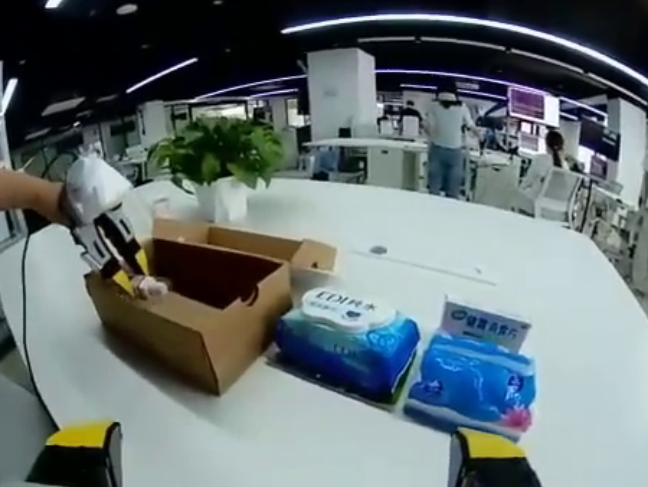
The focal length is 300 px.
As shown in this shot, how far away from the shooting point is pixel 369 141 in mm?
3649

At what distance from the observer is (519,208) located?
2354 millimetres

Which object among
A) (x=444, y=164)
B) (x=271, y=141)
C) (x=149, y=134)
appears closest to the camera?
(x=271, y=141)

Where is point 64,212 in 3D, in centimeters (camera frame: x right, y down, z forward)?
(-30.2, -5.1, 26.2)

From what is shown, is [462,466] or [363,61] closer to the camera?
[462,466]

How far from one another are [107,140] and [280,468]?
6930 millimetres

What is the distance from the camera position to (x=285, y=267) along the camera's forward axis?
0.366m

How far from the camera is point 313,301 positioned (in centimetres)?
33.6

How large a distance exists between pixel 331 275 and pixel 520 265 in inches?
16.51

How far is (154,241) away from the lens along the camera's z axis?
0.482m

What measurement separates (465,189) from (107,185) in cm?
310.7

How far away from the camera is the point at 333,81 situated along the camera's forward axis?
5180mm

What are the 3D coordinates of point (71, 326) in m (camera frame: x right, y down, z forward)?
(-0.435, 0.129, 0.378)

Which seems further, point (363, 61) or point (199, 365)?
point (363, 61)

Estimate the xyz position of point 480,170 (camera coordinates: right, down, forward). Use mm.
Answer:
(1607, -787, 2781)

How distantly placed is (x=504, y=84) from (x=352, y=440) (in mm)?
6887

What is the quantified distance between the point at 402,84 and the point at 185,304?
698.0cm

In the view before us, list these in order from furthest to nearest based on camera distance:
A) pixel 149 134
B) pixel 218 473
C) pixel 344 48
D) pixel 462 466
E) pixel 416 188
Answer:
pixel 149 134, pixel 344 48, pixel 416 188, pixel 218 473, pixel 462 466

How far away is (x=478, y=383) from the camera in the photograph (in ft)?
0.752

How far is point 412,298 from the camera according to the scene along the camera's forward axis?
1.496 feet

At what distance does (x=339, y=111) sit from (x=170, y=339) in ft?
18.697

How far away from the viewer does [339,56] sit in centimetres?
498.0

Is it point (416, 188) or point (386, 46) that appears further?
point (386, 46)
